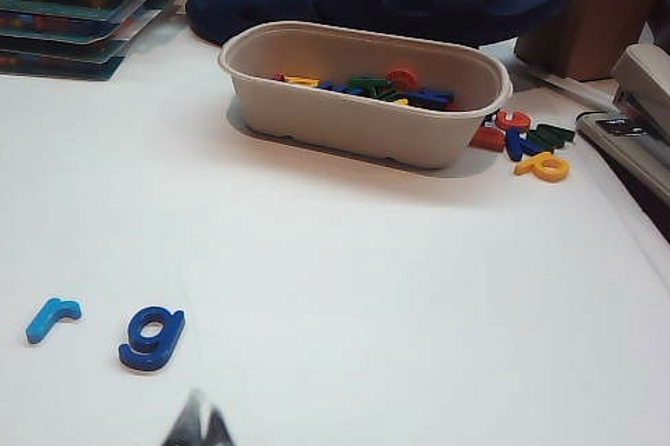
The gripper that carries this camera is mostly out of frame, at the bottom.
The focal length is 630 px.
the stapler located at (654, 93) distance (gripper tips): 39.4 cm.
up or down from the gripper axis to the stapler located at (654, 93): Down.
